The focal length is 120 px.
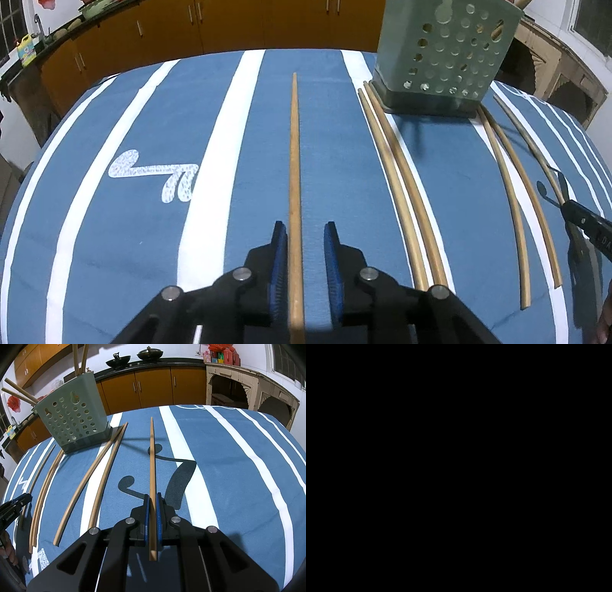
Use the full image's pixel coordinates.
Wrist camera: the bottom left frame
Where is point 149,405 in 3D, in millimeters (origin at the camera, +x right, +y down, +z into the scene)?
(-44, -731, 1245)

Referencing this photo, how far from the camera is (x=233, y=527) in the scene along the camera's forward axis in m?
0.095

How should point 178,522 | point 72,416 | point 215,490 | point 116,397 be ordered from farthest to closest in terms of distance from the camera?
point 116,397, point 72,416, point 215,490, point 178,522

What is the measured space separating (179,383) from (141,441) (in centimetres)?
125.0

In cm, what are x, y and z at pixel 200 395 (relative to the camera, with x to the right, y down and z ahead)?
(56.3, -86.9, 112.4)

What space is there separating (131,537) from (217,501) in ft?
0.345

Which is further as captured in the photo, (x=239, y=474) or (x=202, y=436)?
(x=202, y=436)

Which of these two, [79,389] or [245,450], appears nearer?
[79,389]

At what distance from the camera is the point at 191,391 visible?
1.101 metres

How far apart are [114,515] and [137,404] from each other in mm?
1361

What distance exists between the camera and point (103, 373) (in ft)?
3.983

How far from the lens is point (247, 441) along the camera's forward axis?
179mm

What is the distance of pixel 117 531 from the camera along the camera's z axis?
2.42 inches

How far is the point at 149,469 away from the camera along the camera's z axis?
16.3 centimetres

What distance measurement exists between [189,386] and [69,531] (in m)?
1.472

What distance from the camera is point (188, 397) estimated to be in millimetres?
1161

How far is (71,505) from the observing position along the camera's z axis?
133 mm
